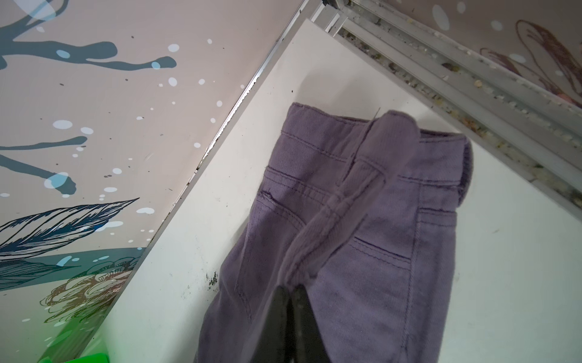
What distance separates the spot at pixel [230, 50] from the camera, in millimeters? 273
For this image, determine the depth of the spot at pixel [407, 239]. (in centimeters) 17.2
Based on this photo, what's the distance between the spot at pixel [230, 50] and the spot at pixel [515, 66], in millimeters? 299
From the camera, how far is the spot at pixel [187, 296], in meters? 0.331
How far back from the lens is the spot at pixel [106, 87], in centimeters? 23.0
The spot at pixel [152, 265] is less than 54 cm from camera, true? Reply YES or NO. YES.
